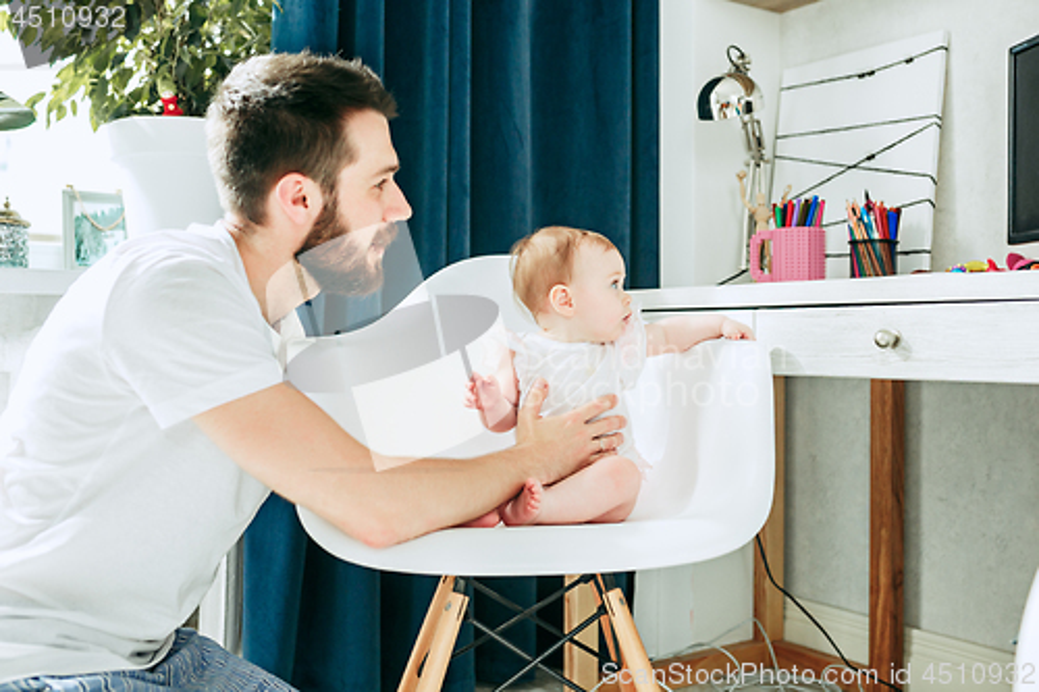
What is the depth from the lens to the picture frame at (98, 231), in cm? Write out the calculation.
Edge pixels: (71, 184), (71, 268)
Actual size across the line of sight ≈ 14.9 cm
Apparent size = 268 - 184 = 84 px
Focal length ≈ 840 px
Distance = focal length × actual size / apparent size = 840 × 14.9 / 84 = 149.0 cm
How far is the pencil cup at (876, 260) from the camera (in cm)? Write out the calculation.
Edge pixels: (849, 258), (897, 258)
Actual size across the line of sight ≈ 7.8 cm
Apparent size = 897 - 849 = 48 px
Distance = focal length × actual size / apparent size = 840 × 7.8 / 48 = 136.5 cm
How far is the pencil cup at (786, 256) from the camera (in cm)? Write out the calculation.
Edge pixels: (750, 254), (825, 254)
Actual size across the line of sight ≈ 13.9 cm
Apparent size = 825 - 750 = 75 px
Distance = focal length × actual size / apparent size = 840 × 13.9 / 75 = 155.7 cm
